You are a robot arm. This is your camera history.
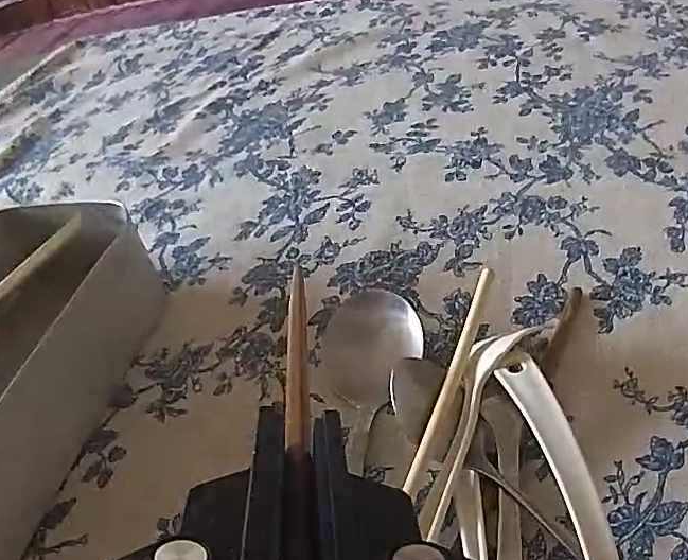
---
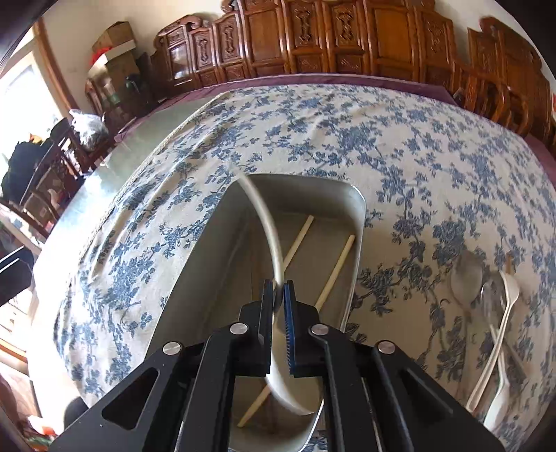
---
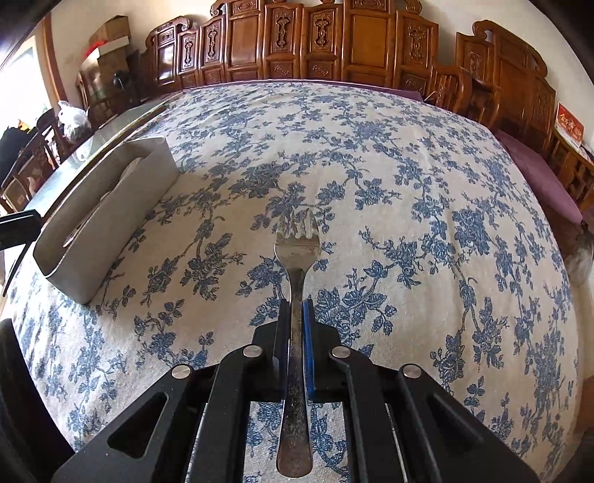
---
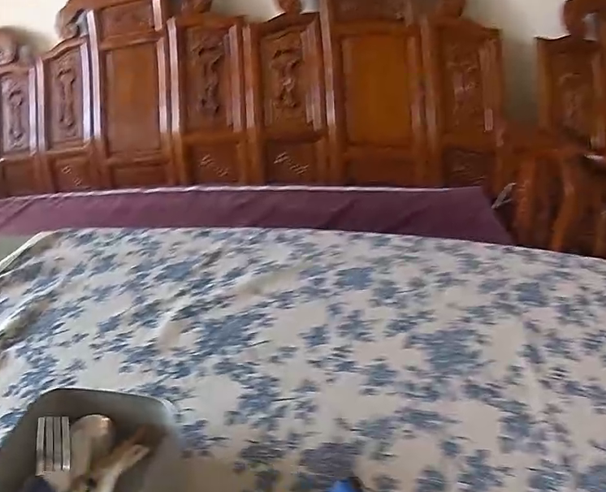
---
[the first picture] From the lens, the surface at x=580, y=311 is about 27.1 cm away.
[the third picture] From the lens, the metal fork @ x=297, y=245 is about 13.3 cm away.
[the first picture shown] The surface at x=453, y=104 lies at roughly 43.1 cm from the camera.
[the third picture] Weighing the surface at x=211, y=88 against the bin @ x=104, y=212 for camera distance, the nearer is the bin @ x=104, y=212.
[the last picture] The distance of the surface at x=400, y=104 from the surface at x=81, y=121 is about 95.6 cm.
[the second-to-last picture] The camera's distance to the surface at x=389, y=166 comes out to 24.0 cm.
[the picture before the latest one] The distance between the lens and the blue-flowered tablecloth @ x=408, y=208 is 19.9 cm.
